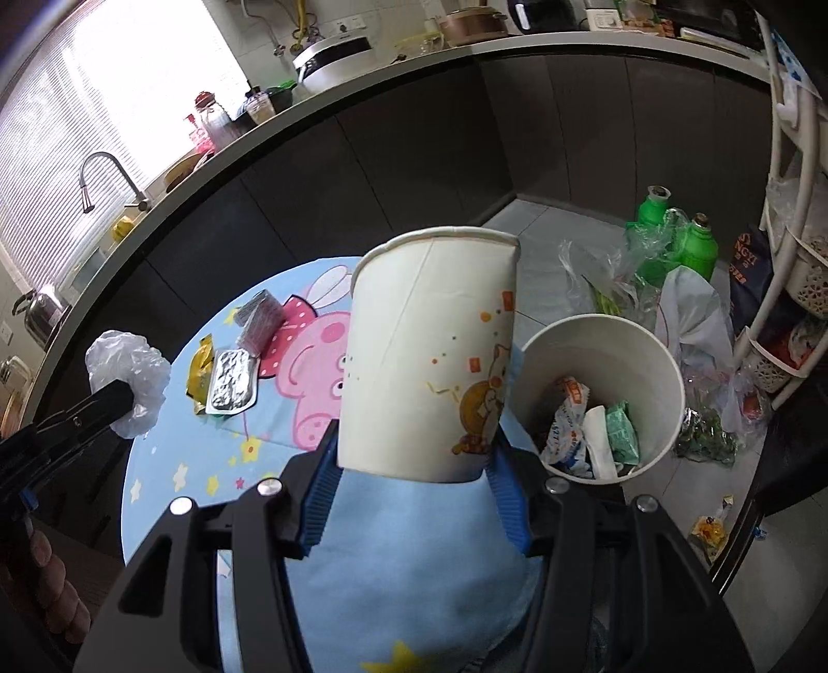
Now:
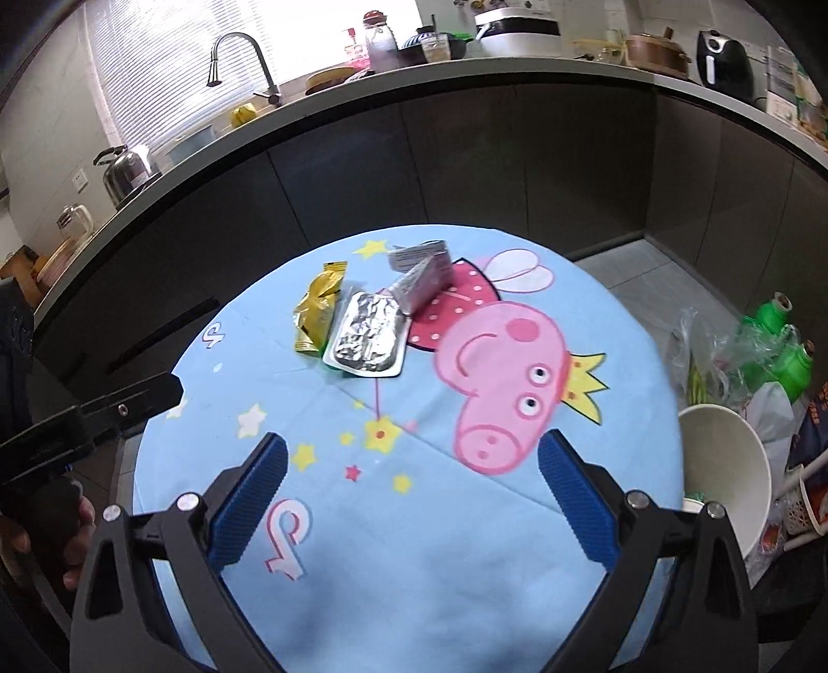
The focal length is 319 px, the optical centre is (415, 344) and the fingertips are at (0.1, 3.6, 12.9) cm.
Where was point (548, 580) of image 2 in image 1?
[380, 523]
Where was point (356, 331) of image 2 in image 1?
[223, 382]
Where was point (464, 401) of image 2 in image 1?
[297, 403]
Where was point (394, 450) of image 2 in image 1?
[259, 456]
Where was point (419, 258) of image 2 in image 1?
[252, 310]
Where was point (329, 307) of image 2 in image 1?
[207, 372]
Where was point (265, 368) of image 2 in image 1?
[180, 436]
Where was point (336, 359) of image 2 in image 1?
[214, 408]
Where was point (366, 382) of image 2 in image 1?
[238, 416]
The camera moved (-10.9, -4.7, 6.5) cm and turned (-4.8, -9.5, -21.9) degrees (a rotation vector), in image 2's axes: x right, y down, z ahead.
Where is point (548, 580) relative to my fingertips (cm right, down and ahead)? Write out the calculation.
In image 1: (380, 523)
Lens distortion: too large to triangulate
Depth by eye ≈ 13.4 cm
Right of the camera ≈ 7.7 cm
Down from the camera ≈ 13.6 cm
From the fingertips = (right, down, depth) − fingertips = (7.7, 13.6, 13.4) − (0.1, 3.6, 12.9) = (7.6, 10.0, 0.5) cm
Is that point where the fingertips would close? no
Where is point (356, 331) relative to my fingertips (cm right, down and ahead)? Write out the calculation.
In image 1: (223, 382)
Lens distortion: too large to triangulate
Depth by eye ≈ 28.3 cm
Right of the camera = (x − centre x) × depth ÷ focal length = (356 − 415) × 28.3 ÷ 319 = -5.2 cm
Down from the camera = (y − centre y) × depth ÷ focal length = (331 − 344) × 28.3 ÷ 319 = -1.2 cm
From the fingertips = (right, down, depth) − fingertips = (-5.2, -1.2, 28.3) − (0.1, 3.6, 12.9) = (-5.3, -4.8, 15.4) cm
Is that point where the fingertips would close? no
